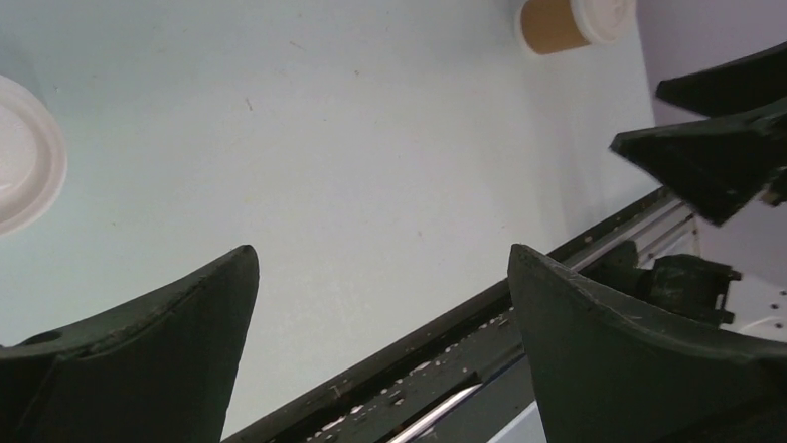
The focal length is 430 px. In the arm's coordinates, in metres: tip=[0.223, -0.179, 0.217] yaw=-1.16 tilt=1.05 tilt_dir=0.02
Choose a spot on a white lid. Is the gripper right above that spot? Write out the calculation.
White lid: at (12, 158)
Going straight down, the gripper lands at: (233, 239)
Error right in the picture: about -0.125 m
Error up in the picture: about 0.049 m
Picture right, in the arm's axes = (cos(yaw), sin(yaw)) = (cos(-1.16), sin(-1.16)) = (0.399, -0.917)
Picture up, in the arm's axes = (-sin(yaw), cos(yaw)) = (0.917, 0.399)
Move = error right * picture right + error up * picture up = -0.125 * (0.399, -0.917) + 0.049 * (0.917, 0.399) = (-0.005, 0.134) m
Goal = tip + move = (0.223, -0.179) + (-0.005, 0.134) = (0.218, -0.045) m
Length of the move = sqrt((-0.005)^2 + 0.134^2) = 0.134 m
Lined up (within 0.02 m)? 0.134 >= 0.02, so no
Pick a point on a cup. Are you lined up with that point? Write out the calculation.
Cup: at (578, 15)
Going straight down, the gripper lands at: (233, 239)
Error right in the picture: about 0.309 m
Error up in the picture: about 0.217 m
Picture right, in the arm's axes = (cos(yaw), sin(yaw)) = (cos(-1.16), sin(-1.16)) = (0.399, -0.917)
Picture up, in the arm's axes = (-sin(yaw), cos(yaw)) = (0.917, 0.399)
Move = error right * picture right + error up * picture up = 0.309 * (0.399, -0.917) + 0.217 * (0.917, 0.399) = (0.322, -0.197) m
Goal = tip + move = (0.223, -0.179) + (0.322, -0.197) = (0.545, -0.376) m
Length of the move = sqrt(0.322^2 + (-0.197)^2) = 0.377 m
Lined up (within 0.02 m)? 0.377 >= 0.02, so no
